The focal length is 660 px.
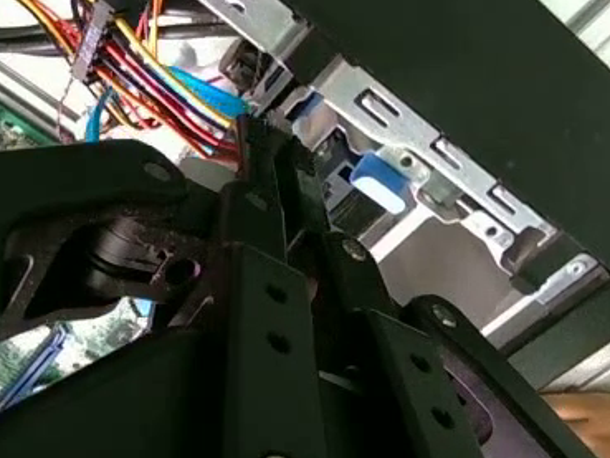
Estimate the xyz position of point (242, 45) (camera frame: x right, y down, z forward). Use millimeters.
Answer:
(-29, -84, 295)

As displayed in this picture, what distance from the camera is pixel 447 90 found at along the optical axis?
0.543ft

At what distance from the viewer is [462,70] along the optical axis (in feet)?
0.54

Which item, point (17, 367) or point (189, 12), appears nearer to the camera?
point (189, 12)

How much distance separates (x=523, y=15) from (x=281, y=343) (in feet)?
0.36

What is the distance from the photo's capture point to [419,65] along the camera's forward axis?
16.1cm

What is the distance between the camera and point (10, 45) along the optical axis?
0.27m

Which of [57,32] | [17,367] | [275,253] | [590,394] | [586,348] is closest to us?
[275,253]

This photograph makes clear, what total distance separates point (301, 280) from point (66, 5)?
0.25 m

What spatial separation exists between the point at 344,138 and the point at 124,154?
0.10m

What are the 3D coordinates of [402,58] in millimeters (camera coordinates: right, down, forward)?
(23, -41, 160)

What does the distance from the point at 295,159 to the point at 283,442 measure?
0.305ft

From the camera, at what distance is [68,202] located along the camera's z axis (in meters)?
0.09

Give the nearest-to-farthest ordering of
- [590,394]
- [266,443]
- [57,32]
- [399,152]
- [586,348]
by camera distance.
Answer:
[266,443], [399,152], [586,348], [57,32], [590,394]

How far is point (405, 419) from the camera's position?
0.09 metres

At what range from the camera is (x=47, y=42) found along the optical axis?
0.873 feet

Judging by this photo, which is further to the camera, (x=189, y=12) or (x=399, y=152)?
(x=189, y=12)

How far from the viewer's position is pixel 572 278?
206 mm

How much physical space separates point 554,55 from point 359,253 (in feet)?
0.24

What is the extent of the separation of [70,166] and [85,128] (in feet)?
0.79

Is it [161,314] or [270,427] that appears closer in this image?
[270,427]

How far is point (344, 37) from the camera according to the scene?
156 millimetres

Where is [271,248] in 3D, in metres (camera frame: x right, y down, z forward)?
(-0.006, 0.003, 0.110)
